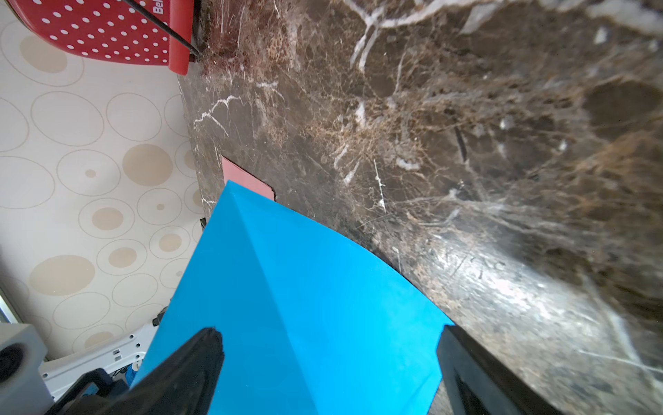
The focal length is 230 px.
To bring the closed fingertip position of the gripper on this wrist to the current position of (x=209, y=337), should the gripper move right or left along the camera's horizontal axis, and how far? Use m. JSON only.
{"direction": "left", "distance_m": 0.047}

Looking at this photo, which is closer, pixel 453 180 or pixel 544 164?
pixel 544 164

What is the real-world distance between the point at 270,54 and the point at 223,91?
0.150 m

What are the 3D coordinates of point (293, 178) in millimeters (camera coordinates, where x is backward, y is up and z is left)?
(-245, 27, 38)

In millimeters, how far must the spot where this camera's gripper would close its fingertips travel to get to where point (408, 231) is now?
83

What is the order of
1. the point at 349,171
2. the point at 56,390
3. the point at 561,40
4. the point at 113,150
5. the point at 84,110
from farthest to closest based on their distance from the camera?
the point at 113,150
the point at 84,110
the point at 56,390
the point at 349,171
the point at 561,40

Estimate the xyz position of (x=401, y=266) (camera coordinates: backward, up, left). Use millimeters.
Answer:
(-162, -39, -50)

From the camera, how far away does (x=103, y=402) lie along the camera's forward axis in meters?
0.160

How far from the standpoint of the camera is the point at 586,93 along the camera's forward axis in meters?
0.082

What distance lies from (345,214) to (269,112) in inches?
5.60

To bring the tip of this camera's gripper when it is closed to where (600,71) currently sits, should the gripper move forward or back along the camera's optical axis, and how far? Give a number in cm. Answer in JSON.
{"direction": "back", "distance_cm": 1.7}

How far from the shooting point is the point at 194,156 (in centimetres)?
58.4

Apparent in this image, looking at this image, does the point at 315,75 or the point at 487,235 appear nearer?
the point at 487,235

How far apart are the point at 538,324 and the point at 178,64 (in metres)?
0.516

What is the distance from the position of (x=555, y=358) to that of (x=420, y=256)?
71mm

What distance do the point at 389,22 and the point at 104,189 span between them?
731 mm

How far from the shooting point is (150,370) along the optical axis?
4.67 inches

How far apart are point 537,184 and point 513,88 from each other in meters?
0.038

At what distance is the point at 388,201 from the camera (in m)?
0.158

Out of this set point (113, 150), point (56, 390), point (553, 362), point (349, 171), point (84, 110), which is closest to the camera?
point (553, 362)

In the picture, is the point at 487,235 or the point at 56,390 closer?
the point at 487,235

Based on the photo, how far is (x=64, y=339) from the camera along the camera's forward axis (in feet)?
1.980

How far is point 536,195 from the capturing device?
9.8cm

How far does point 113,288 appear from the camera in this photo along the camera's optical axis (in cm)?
63.6

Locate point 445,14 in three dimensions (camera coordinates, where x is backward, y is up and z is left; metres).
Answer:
(-0.108, 0.084, -0.054)

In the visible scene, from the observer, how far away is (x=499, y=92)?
0.100 metres

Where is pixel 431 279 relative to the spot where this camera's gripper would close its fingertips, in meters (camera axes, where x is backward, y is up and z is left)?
(-0.051, 0.008, -0.064)
